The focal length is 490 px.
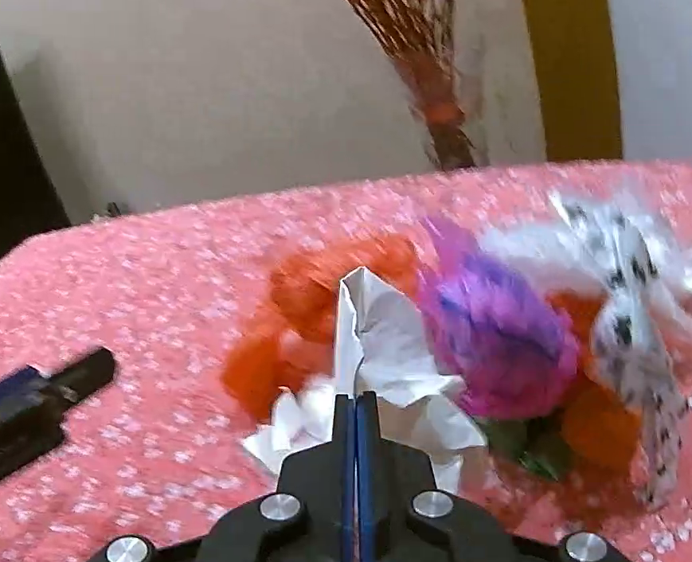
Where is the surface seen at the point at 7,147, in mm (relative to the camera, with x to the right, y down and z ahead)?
(-959, -380, 1114)

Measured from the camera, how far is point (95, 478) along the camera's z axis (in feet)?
0.922

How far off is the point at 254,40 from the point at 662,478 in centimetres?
105.1

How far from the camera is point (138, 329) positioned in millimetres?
433

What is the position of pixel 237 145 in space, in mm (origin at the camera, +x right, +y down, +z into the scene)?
(-259, -325, 1126)

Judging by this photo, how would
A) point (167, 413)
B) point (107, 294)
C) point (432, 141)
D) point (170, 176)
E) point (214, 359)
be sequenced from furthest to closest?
point (170, 176) > point (432, 141) > point (107, 294) > point (214, 359) > point (167, 413)

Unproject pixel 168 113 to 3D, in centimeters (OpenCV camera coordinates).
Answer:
(-44.3, -41.8, 111.9)

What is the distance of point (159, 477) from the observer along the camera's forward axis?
0.893 feet

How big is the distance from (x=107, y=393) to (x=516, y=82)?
0.858 m

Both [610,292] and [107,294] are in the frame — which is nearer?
[610,292]

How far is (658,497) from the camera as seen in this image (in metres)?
0.170

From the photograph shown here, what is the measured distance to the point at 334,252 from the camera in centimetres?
28.1

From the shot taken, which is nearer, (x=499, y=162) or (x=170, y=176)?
(x=499, y=162)

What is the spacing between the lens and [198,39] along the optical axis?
3.239 ft

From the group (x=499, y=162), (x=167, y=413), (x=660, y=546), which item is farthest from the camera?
(x=499, y=162)

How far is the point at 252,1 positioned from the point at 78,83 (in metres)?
0.583

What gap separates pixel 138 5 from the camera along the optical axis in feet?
3.160

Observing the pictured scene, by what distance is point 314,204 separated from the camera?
0.572m

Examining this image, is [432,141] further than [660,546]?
Yes

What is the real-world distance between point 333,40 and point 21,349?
0.804 metres

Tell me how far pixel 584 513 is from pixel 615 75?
2.797 ft

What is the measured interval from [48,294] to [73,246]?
0.173 metres

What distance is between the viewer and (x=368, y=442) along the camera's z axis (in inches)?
4.02
